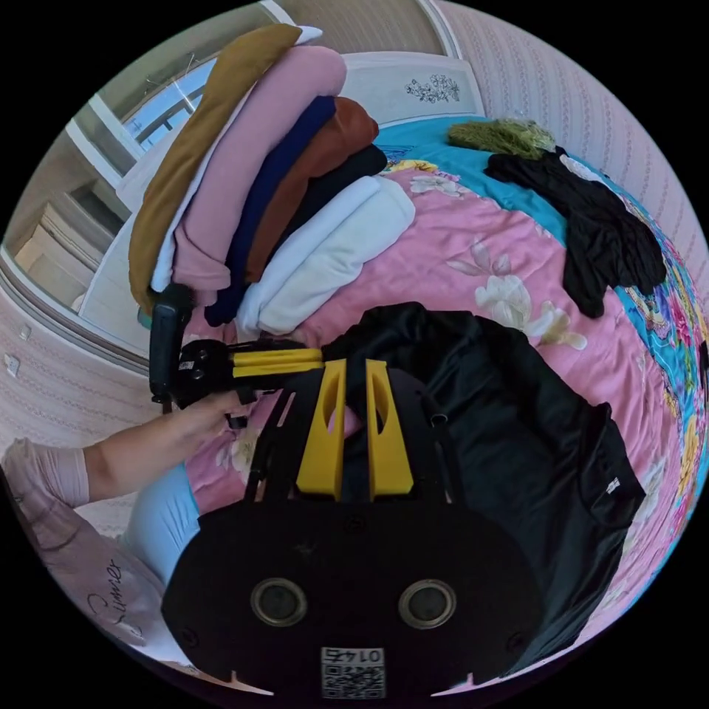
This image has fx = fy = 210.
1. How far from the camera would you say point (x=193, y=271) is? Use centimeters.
About 16.1 cm.
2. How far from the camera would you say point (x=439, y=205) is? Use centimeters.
About 31.1 cm.
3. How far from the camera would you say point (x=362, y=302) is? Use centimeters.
About 29.1 cm.
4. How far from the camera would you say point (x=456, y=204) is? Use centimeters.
About 30.5 cm.
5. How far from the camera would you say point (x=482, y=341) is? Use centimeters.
About 20.8 cm.
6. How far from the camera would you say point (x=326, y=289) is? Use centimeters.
About 29.1 cm.
